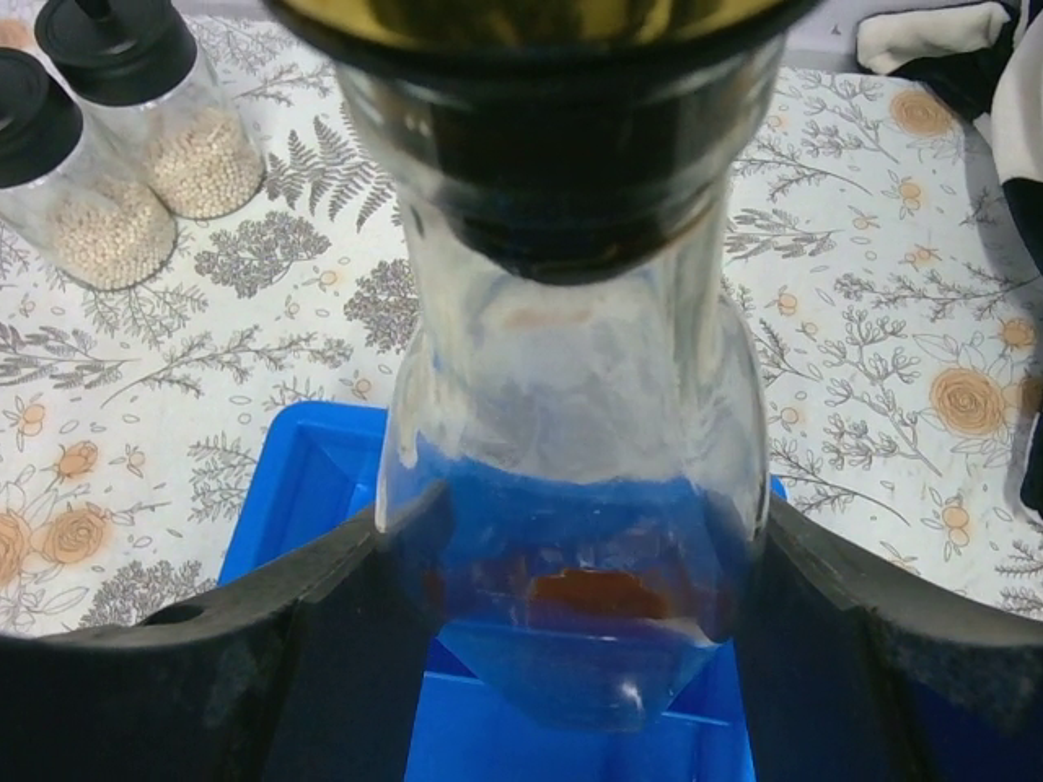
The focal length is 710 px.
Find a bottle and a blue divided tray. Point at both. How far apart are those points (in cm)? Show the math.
Bottle: at (123, 49), depth ≈ 31.8 cm
Blue divided tray: at (478, 742), depth ≈ 30.0 cm
Gap across the image ≈ 34.8 cm
Depth gap = 31.8 - 30.0 = 1.8 cm
Total distance = sqrt(gap across the image^2 + depth gap^2) = sqrt(34.8^2 + 1.8^2) = 34.8 cm
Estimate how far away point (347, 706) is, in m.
0.085
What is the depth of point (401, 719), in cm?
10.9
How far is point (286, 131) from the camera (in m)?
0.437
